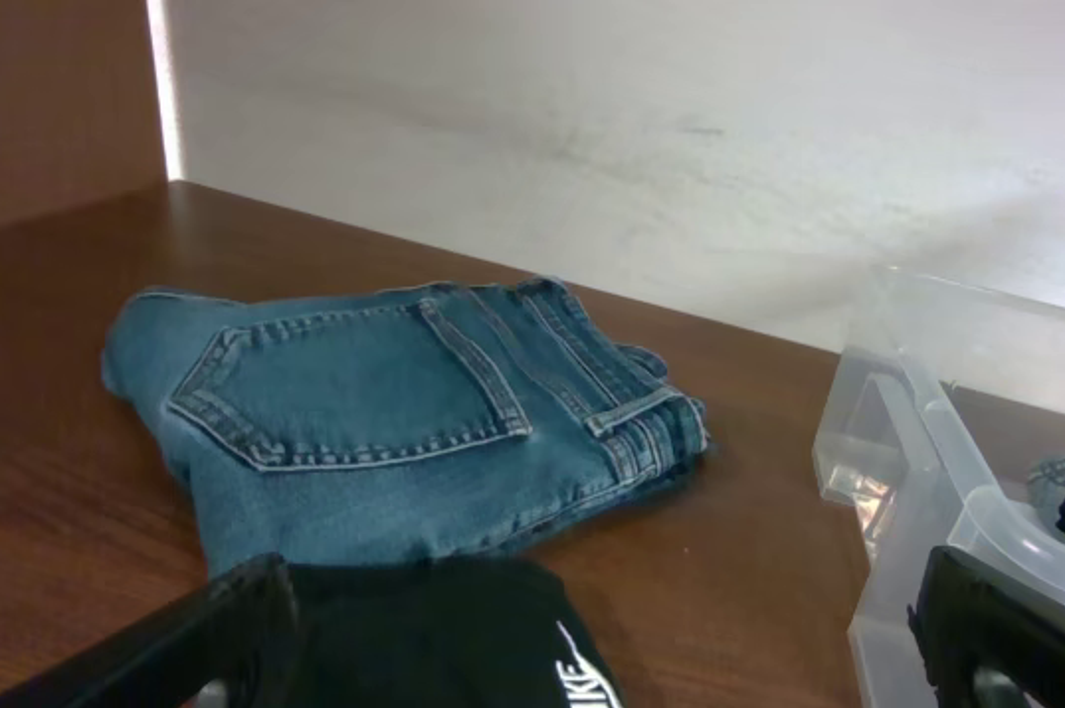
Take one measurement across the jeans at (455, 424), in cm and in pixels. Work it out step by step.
True span ≈ 28.0 cm
Edge pixels: (150, 432), (701, 418)
Span in the image = sqrt((701 - 150)^2 + (432 - 418)^2) = 551 px
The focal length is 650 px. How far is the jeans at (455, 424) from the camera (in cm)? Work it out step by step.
Distance = focal length * true span / span in the image = 650 * 28.0 / 551 = 33.0 cm
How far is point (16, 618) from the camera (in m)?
0.252
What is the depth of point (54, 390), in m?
0.367
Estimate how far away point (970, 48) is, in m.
0.494
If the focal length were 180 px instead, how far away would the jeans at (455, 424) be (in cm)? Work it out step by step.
Distance = focal length * true span / span in the image = 180 * 28.0 / 551 = 9.1 cm
